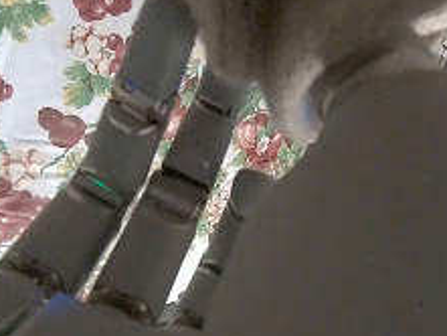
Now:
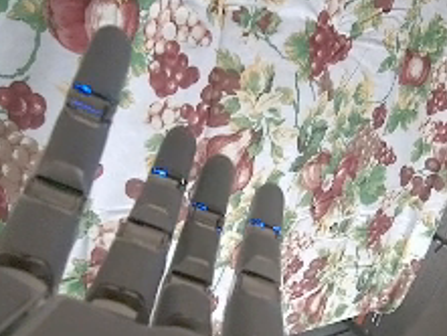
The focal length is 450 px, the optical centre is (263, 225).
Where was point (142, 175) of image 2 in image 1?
[59, 105]
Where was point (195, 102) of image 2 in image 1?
[124, 33]
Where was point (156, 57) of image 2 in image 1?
out of view
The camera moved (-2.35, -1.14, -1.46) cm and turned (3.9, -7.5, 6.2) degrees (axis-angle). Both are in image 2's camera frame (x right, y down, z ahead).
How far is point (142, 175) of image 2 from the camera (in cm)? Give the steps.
Same point in image 1: (59, 105)
Lens distortion: small, but non-square pixels can throw off triangulation
Estimated depth ≈ 57.3 cm
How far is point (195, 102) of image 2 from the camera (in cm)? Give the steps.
Same point in image 1: (124, 33)
Lens distortion: small, but non-square pixels can throw off triangulation
Estimated depth ≈ 57.1 cm
